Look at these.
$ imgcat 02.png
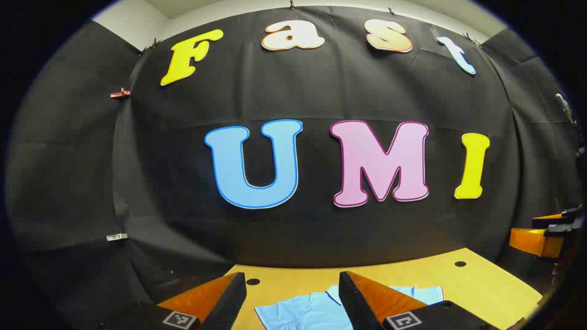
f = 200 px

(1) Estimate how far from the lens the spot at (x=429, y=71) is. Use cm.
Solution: 53.6 cm
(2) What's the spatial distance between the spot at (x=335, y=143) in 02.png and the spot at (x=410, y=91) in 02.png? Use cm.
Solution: 36.8 cm
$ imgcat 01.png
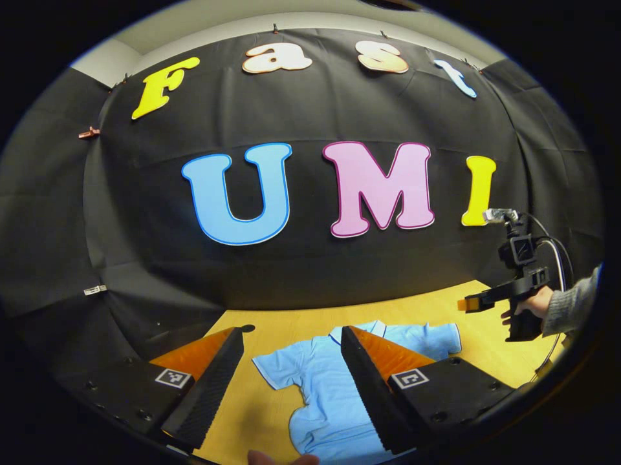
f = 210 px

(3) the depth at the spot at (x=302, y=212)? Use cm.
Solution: 58.7 cm
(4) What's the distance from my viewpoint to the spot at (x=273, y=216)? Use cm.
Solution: 57.7 cm
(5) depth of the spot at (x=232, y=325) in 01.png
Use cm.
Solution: 62.6 cm
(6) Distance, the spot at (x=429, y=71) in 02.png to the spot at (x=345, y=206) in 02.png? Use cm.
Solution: 68.3 cm
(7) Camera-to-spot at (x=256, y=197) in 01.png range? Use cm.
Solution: 56.3 cm
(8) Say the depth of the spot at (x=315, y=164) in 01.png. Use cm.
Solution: 55.9 cm
